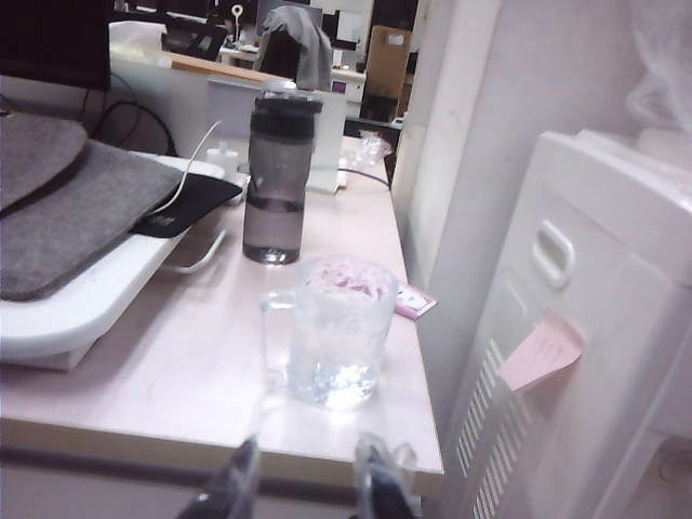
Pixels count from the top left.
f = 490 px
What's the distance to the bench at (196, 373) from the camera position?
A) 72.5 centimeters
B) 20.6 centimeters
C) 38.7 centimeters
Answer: C
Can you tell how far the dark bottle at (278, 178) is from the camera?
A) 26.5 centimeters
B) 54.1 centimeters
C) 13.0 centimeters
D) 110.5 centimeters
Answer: B
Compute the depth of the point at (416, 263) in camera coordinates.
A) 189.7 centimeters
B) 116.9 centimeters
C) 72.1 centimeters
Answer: C
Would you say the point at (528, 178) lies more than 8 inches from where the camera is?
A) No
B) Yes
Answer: B
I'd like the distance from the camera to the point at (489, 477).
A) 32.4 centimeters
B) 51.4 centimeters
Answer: B
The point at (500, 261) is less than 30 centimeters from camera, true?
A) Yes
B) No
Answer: B
